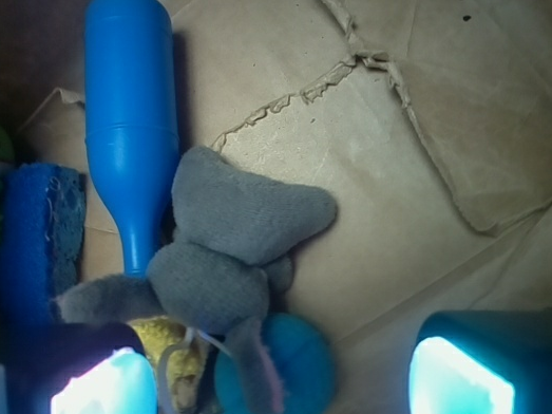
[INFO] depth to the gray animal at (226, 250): 106 mm
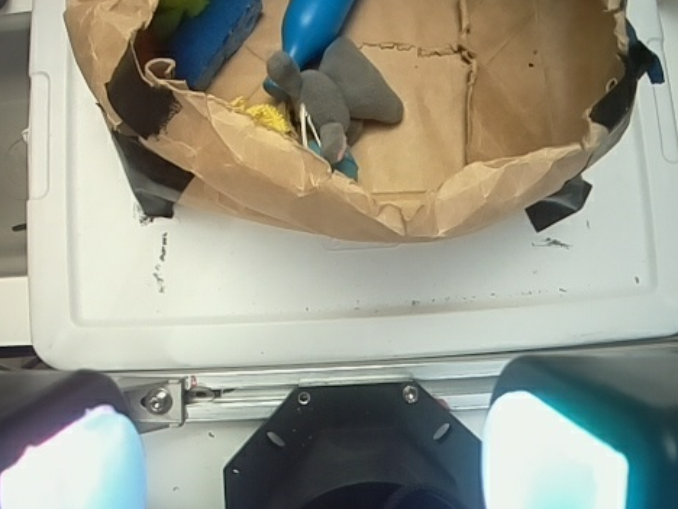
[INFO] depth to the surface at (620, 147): 299 mm
